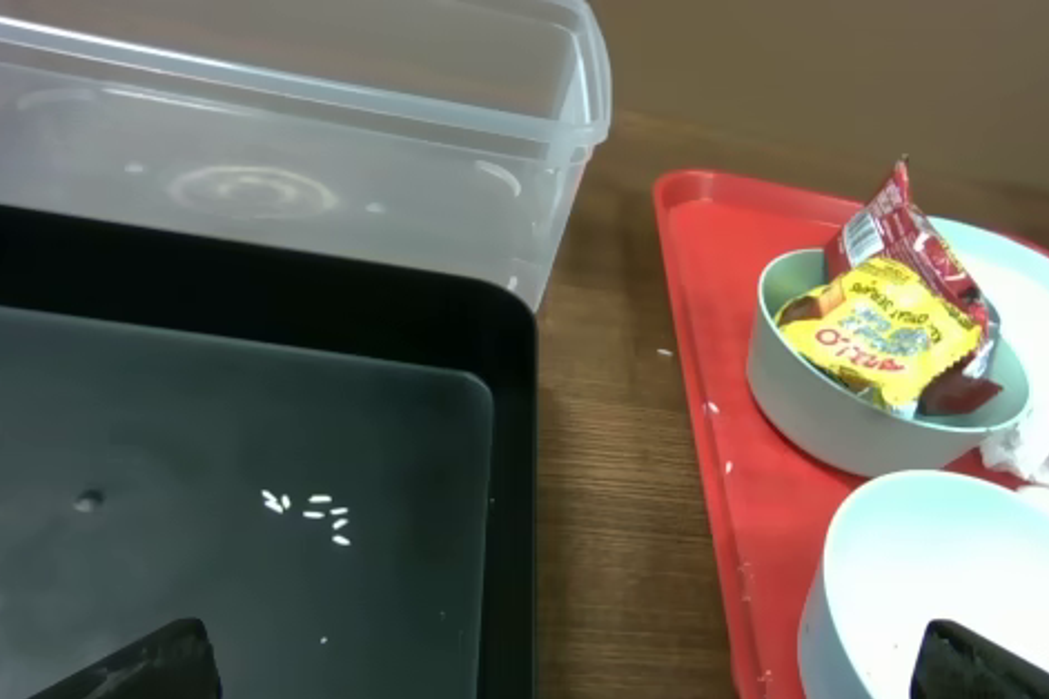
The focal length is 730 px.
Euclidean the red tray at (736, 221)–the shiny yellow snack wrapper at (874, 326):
18.5 centimeters
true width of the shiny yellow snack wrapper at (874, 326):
5.5 centimeters
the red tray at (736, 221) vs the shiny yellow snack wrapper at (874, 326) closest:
the shiny yellow snack wrapper
